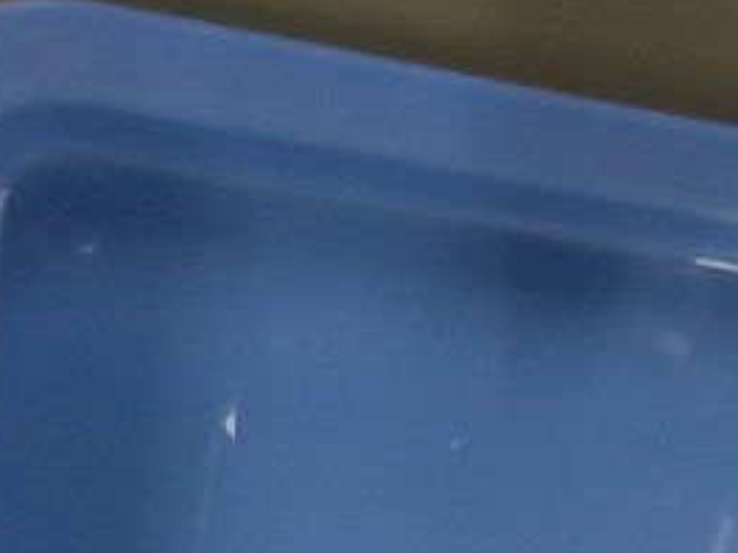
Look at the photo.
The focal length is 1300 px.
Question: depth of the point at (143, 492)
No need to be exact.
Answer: 23 cm

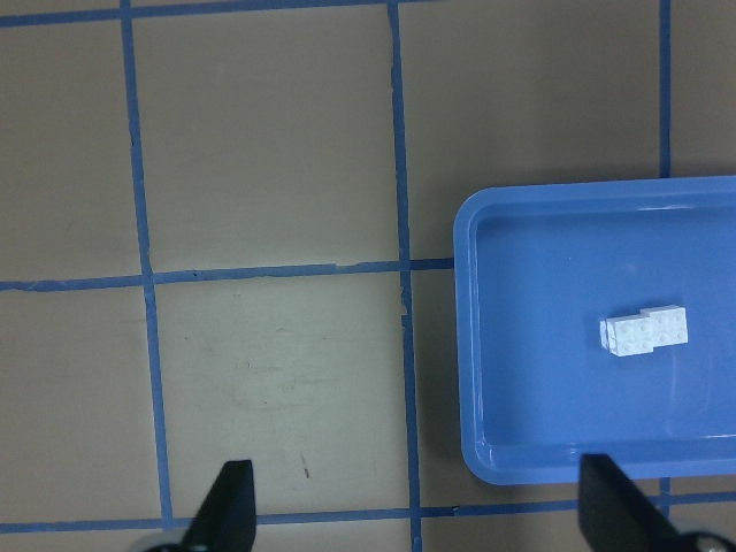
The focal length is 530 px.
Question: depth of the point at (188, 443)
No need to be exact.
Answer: 51 cm

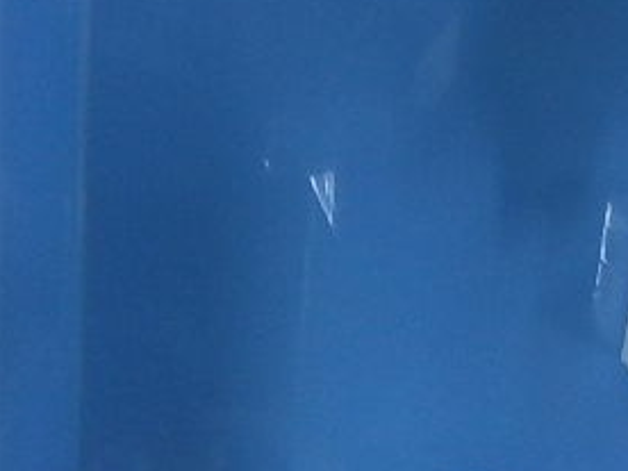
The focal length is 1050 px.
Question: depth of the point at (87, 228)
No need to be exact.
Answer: 20 cm

